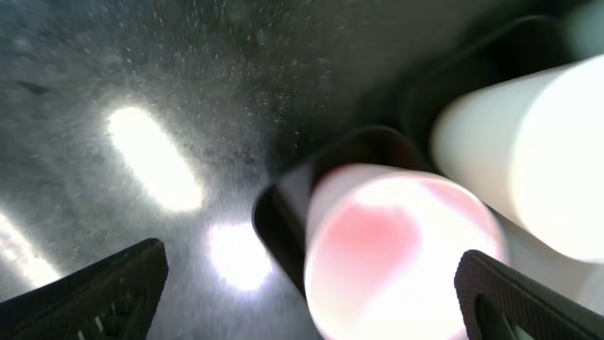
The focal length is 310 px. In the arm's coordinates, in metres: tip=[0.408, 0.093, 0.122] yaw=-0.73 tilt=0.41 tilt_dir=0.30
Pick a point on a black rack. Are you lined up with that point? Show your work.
Black rack: pixel (278, 212)
Where the gripper would land: (272, 211)
Error right in the image ≈ 0.004 m
Error up in the image ≈ -0.002 m
Image right, in the arm's axes = (cos(yaw), sin(yaw)) = (cos(-0.73), sin(-0.73)) = (0.745, -0.667)
Image up, in the arm's axes = (-sin(yaw), cos(yaw)) = (0.667, 0.745)
Move = error right · image right + error up · image up = 0.004 · (0.745, -0.667) + (-0.002) · (0.667, 0.745) = (0.002, -0.004) m
Target = tip + move = (0.408, 0.093) + (0.002, -0.004) = (0.410, 0.089) m
Distance to move = √(0.002² + (-0.004)²) = 0.004 m
Lined up (within 0.02 m)? 0.004 < 0.02, so yes
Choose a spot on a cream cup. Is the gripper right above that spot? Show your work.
Cream cup: pixel (528, 142)
Where the gripper would land: (272, 211)
Error right in the image ≈ 0.091 m
Error up in the image ≈ 0.044 m
Image right, in the arm's axes = (cos(yaw), sin(yaw)) = (cos(-0.73), sin(-0.73)) = (0.745, -0.667)
Image up, in the arm's axes = (-sin(yaw), cos(yaw)) = (0.667, 0.745)
Move = error right · image right + error up · image up = 0.091 · (0.745, -0.667) + 0.044 · (0.667, 0.745) = (0.097, -0.028) m
Target = tip + move = (0.408, 0.093) + (0.097, -0.028) = (0.505, 0.065) m
Distance to move = √(0.097² + (-0.028)²) = 0.101 m
Lined up (within 0.02 m)? 0.101 ≥ 0.02, so no
